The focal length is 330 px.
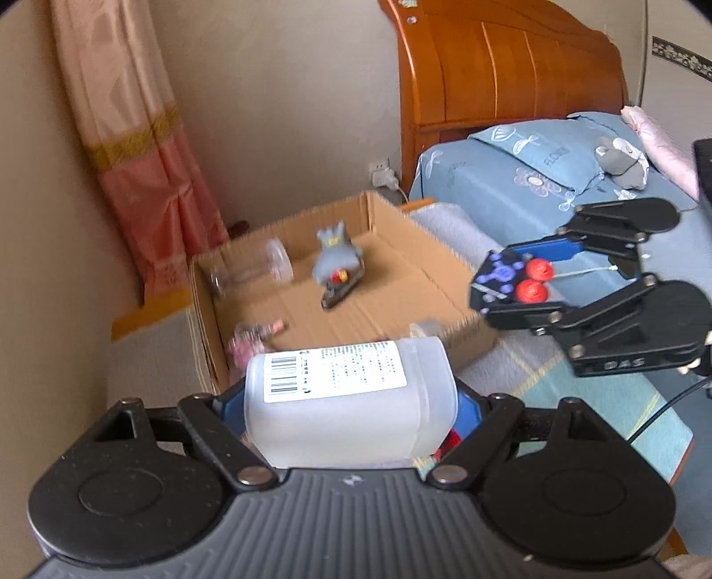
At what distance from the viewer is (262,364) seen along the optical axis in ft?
0.397

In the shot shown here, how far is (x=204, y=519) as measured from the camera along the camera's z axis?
0.045m

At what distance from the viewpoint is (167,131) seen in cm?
54.3

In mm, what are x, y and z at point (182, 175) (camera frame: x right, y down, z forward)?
(-375, -273, 628)

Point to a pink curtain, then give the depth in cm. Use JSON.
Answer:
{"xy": [147, 178], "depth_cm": 56.6}

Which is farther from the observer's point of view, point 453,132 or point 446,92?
point 453,132

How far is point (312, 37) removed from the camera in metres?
0.777

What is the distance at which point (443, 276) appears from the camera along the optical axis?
34.7 cm

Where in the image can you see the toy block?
[511, 280]

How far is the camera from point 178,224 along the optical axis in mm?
666

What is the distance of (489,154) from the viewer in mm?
922

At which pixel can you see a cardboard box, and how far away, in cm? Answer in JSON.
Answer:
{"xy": [463, 262], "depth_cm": 30.7}

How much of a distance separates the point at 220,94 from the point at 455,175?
0.730 metres

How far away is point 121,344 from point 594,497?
1.582 feet

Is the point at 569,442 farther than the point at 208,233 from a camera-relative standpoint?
No

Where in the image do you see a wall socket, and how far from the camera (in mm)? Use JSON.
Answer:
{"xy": [382, 173], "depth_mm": 1187}

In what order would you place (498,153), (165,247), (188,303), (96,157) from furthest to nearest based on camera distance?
1. (498,153)
2. (165,247)
3. (96,157)
4. (188,303)

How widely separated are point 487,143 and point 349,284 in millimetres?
934

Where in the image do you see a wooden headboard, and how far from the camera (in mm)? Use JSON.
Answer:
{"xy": [498, 67], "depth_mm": 901}

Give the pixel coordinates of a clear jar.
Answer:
(253,267)

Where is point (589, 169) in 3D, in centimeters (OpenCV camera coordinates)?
(74.4, -40.7, 78.2)

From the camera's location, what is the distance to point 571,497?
46mm

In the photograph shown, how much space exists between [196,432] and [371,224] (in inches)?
16.34
